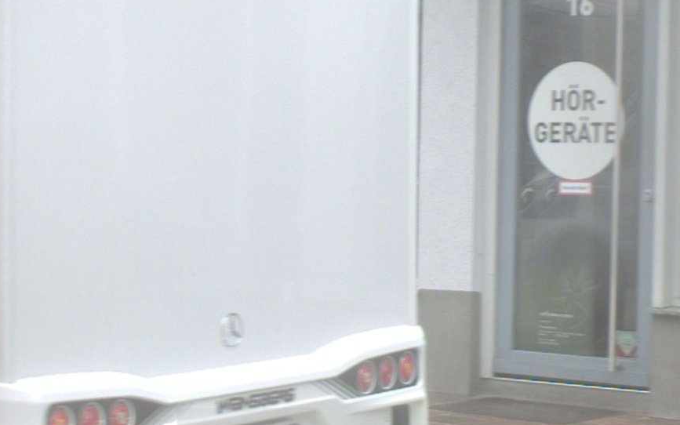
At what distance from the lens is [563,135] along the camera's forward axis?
13.8 m

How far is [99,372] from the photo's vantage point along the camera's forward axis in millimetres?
7373

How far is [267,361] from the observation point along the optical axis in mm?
7972

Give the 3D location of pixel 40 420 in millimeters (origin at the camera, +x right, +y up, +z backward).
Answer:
(-831, -575, -7479)

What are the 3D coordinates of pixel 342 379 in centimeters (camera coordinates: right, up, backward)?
(1, -51, -832)

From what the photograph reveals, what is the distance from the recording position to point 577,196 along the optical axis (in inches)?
575

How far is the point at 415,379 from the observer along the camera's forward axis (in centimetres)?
857

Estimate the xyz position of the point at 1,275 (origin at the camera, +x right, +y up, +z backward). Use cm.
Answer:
(-95, -18, -753)

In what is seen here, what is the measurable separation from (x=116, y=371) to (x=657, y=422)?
6112mm

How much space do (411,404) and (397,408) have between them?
10 centimetres

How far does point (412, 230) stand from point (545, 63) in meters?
5.36

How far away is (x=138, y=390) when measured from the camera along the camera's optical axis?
7.48 metres

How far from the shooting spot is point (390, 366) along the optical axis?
8.52 meters

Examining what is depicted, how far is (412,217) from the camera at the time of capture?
864 centimetres

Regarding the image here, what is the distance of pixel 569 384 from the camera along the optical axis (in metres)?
13.8
